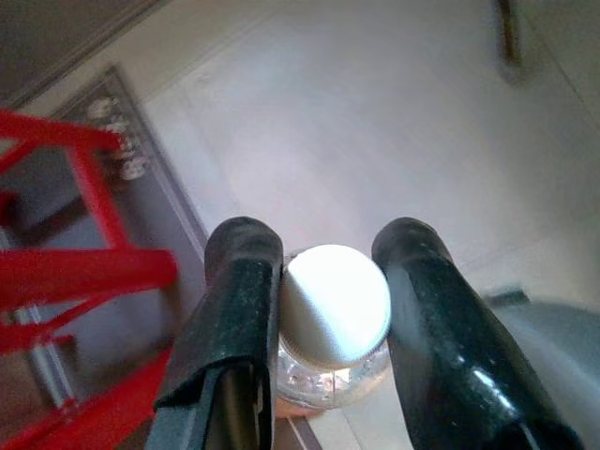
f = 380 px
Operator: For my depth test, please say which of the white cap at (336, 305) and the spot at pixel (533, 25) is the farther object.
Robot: The spot at pixel (533, 25)
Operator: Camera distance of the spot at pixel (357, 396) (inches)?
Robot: 4.2 in
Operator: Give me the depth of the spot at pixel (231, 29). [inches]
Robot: 29.1 in
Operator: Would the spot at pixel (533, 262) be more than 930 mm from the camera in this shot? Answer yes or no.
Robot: No
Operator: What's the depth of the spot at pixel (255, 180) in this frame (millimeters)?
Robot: 709 mm
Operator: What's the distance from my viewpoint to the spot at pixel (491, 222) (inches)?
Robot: 24.1 in
